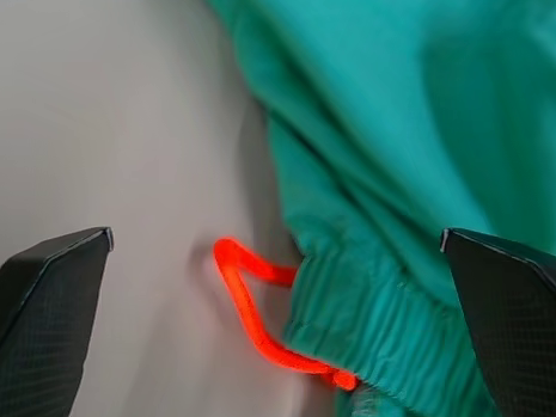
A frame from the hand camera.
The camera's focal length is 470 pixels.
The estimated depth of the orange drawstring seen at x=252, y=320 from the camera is 13.1 cm.
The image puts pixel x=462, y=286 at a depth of 9.6 cm.
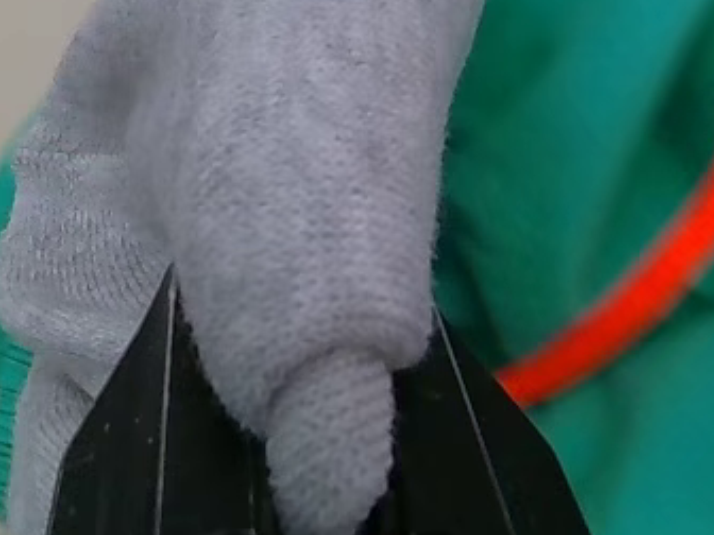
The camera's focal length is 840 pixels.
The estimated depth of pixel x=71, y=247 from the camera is 11.2 cm.
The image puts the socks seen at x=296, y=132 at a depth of 6.4 cm.
